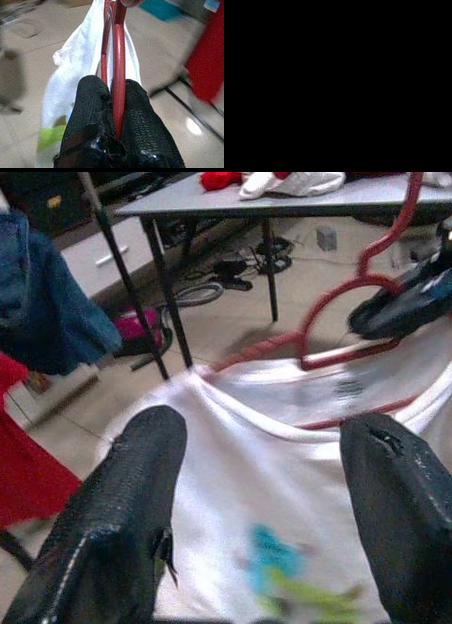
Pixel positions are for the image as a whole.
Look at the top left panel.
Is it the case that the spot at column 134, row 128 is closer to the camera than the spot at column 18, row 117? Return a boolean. true
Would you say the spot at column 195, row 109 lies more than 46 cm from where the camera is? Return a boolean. true
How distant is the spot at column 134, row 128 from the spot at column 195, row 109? about 108.8 cm
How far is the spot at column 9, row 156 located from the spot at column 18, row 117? about 16.7 cm
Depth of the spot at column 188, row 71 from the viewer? about 96.9 cm
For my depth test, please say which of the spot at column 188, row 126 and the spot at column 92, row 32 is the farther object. the spot at column 188, row 126
